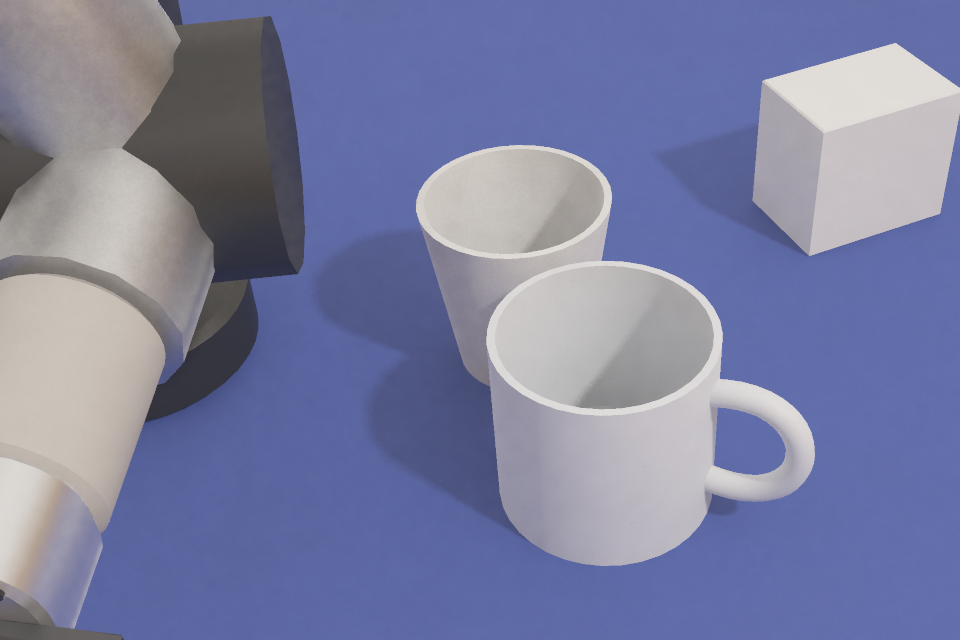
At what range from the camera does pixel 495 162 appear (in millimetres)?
552

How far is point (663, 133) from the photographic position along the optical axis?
698 millimetres

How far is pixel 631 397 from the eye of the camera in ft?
1.74

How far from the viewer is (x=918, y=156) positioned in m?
0.60

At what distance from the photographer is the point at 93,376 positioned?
1.136 ft

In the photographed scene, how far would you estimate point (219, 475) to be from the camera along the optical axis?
0.53m

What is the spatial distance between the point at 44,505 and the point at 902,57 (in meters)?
0.45

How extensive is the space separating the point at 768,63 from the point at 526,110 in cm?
14.4

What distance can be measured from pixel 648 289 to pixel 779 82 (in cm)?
16.3

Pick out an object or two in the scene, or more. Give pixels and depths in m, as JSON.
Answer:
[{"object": "cup", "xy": [507, 220], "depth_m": 0.567}]

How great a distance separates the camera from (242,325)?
0.57 metres

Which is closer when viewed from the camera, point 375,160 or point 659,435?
point 659,435

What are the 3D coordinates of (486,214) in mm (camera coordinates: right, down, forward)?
(3, -46, 563)

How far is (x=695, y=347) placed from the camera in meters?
0.49

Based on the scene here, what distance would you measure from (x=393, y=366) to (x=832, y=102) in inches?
9.00

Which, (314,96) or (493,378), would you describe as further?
(314,96)

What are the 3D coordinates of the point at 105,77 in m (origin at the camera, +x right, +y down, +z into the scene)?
(-0.107, -0.069, 0.370)

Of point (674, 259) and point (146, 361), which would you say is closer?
point (146, 361)
